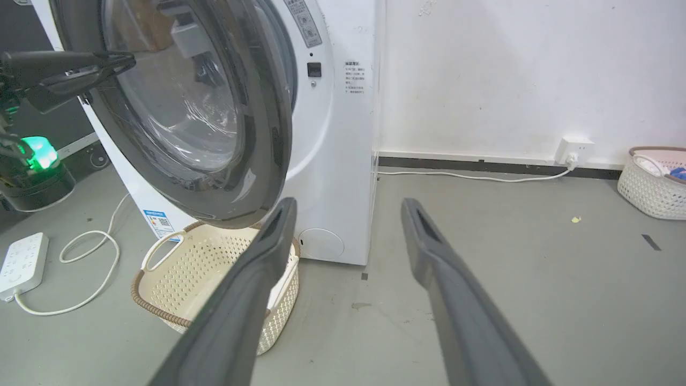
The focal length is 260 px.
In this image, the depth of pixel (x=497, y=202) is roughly 89.1 cm.
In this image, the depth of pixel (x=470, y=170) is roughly 104.1 cm.
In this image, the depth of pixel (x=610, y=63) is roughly 76.8 cm.
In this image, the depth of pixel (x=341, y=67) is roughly 39.9 cm.
